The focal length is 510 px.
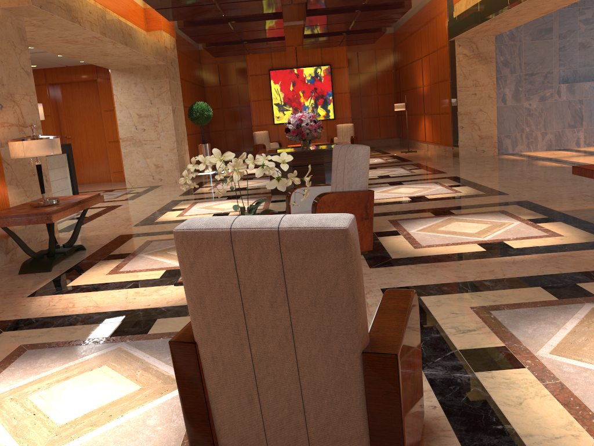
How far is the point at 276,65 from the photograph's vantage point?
16385mm

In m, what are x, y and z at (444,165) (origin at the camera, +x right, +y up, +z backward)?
(3.16, 0.80, -11.05)

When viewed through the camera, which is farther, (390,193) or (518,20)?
(518,20)

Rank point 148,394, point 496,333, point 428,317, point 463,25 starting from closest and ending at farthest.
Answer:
1. point 148,394
2. point 496,333
3. point 428,317
4. point 463,25

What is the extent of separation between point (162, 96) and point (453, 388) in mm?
10861

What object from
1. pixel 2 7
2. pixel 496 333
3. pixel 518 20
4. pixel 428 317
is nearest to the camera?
pixel 496 333

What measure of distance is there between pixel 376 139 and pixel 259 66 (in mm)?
5283

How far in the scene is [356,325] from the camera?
1429 millimetres

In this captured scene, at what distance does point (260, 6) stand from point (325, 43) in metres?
5.66

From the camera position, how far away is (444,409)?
2.13 metres

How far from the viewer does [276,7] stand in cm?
939

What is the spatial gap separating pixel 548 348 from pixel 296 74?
14.7 metres

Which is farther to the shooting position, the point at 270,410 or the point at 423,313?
the point at 423,313

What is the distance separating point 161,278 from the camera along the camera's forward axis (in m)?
4.37

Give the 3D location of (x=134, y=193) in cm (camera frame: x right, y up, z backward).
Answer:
(-339, 18, -1074)

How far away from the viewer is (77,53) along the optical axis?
9184 millimetres

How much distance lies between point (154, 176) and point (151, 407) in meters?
10.3

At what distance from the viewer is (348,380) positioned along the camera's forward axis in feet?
4.88

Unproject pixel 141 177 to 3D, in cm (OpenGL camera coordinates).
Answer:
(-368, 59, -1219)

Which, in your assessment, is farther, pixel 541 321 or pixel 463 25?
pixel 463 25

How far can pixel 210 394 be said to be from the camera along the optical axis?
5.48 ft

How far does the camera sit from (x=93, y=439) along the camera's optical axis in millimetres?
2130

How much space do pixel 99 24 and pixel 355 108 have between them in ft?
39.9
